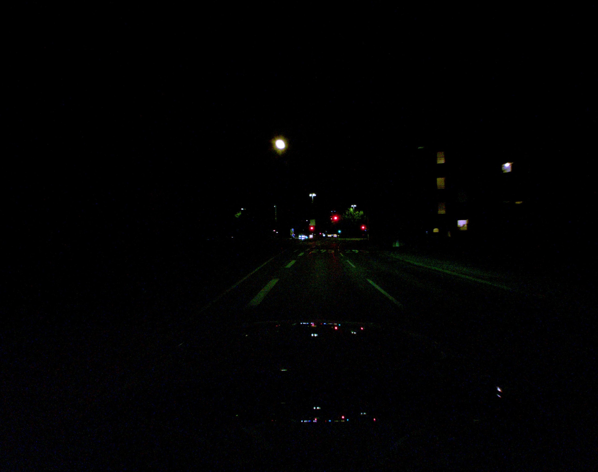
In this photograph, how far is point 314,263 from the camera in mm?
12124

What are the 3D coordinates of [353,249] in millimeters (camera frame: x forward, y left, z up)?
(24419, -5514, -1583)

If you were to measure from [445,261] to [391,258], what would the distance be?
3789 mm

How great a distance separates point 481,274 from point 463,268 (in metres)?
1.26

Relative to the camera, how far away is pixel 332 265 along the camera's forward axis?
11.4 metres

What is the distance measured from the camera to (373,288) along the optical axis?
6.33 metres

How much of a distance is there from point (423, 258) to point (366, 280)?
291 inches

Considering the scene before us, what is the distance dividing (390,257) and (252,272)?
999 cm

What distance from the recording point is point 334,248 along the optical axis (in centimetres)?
2540

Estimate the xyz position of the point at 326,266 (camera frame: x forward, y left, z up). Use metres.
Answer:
(10.71, -1.13, -1.53)

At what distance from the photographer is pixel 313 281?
731cm

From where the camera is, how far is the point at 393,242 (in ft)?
83.8

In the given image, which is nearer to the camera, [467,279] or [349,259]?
[467,279]

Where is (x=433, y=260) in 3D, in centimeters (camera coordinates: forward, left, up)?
(1193, -697, -134)

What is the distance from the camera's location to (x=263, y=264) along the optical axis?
11.7 m

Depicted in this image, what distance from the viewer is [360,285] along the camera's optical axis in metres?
6.80

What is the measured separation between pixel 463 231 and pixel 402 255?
1401 cm

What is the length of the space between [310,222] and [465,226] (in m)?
42.4

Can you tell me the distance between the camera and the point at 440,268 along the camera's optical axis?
30.0ft
